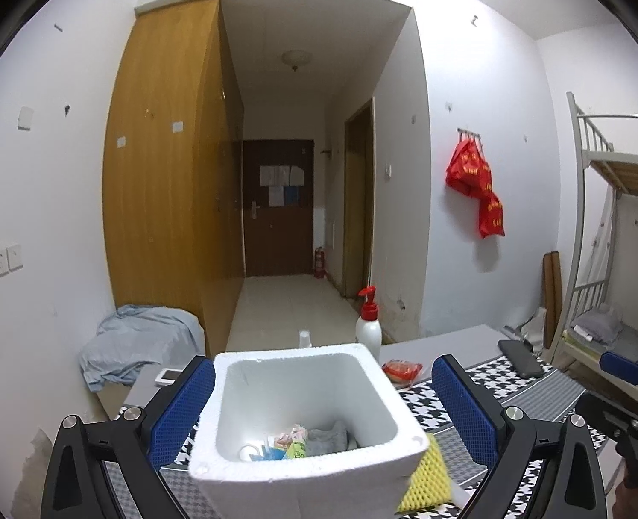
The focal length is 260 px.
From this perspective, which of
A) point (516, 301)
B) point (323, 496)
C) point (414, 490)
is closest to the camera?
point (323, 496)

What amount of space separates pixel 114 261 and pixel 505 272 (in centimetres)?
256.9

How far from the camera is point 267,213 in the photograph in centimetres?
377.1

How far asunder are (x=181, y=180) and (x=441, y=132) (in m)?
1.447

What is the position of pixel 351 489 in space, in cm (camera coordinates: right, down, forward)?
(2.4, 17.0, 13.9)

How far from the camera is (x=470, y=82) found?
1.243 metres

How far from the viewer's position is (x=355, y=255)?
2942 millimetres

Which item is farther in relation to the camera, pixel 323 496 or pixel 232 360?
pixel 232 360

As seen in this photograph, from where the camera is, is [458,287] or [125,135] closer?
[125,135]

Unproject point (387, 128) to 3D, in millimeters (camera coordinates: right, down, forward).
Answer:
(512, -1006, 1792)

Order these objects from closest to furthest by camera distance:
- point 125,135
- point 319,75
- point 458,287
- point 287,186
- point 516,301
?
point 125,135 < point 458,287 < point 516,301 < point 319,75 < point 287,186

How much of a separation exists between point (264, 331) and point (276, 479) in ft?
7.274

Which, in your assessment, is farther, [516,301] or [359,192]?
[359,192]

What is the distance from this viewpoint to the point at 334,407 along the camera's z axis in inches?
11.81

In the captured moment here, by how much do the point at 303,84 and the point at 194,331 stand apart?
295.5cm

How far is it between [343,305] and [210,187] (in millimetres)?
1838

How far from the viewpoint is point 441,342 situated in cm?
59.0

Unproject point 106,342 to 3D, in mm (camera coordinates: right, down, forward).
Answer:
(-1028, 369, 908)

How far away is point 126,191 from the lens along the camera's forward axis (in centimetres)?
111.7

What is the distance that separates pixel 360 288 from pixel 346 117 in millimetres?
1979

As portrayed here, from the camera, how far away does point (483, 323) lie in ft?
5.313

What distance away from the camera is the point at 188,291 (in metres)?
1.305

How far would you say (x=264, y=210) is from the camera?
375.8cm
